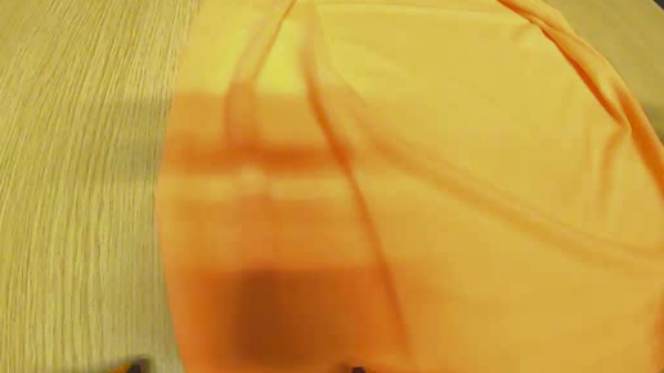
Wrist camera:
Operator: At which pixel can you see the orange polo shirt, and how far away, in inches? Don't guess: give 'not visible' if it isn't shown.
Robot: (407, 162), 8.1 inches
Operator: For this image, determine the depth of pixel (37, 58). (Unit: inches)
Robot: Looks like 8.4 inches.
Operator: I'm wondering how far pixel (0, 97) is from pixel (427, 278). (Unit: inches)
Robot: It comes to 10.8 inches.
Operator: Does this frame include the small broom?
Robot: No
